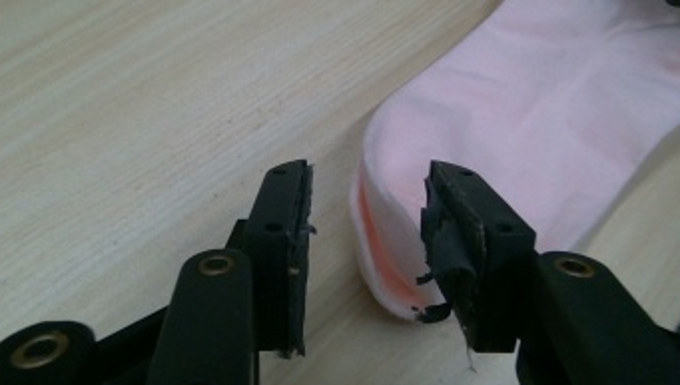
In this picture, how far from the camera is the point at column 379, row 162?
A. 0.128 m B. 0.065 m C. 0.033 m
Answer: A
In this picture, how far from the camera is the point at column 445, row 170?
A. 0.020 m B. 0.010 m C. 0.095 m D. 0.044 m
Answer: C
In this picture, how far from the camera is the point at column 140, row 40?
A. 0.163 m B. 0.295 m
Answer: A
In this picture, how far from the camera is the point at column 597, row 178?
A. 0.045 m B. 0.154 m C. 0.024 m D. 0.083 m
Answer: B
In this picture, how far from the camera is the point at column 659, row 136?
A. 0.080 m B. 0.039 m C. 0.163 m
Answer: C
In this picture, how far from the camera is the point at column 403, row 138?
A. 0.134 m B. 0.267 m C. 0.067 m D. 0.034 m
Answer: A
